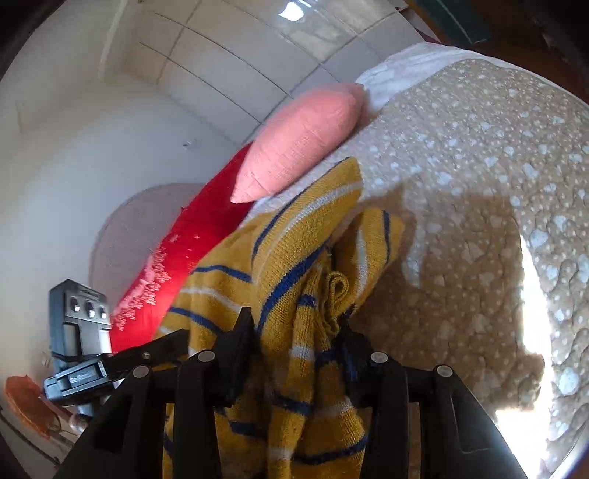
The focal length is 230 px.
In this picture, how far from the camera is point <227, 210> (mm)?
Answer:
Depth: 778 millimetres.
Depth reading at point <324, 379> (mm)?
Answer:
About 89 millimetres.
Estimate the distance that separates point <227, 210> and point <123, 321>. Give it in mm.
Answer:
~522 millimetres
Please estimate how far point <324, 379> lies from point <207, 146>. Give it in mm.
Answer:
Roughly 2402 millimetres.
